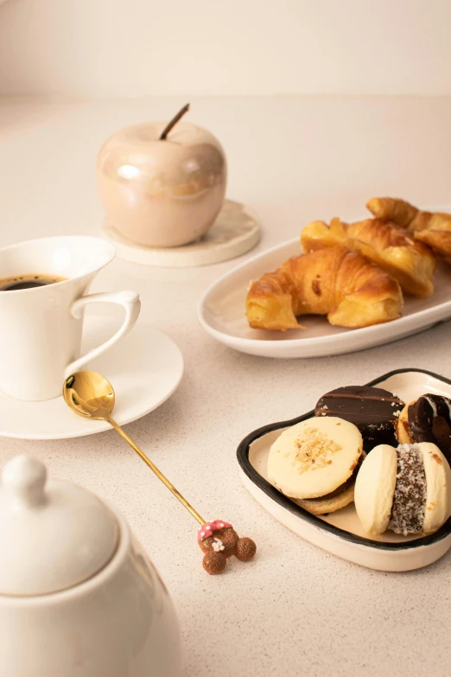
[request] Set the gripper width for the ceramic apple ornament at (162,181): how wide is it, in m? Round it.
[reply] around 0.10 m
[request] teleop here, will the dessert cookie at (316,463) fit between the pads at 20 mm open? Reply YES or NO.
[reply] NO
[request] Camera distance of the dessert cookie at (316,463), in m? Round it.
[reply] around 0.54 m
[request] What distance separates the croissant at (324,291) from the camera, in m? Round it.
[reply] around 0.72 m
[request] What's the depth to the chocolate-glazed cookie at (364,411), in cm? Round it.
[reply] around 56 cm
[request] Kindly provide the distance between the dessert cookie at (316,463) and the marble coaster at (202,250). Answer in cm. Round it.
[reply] around 36 cm
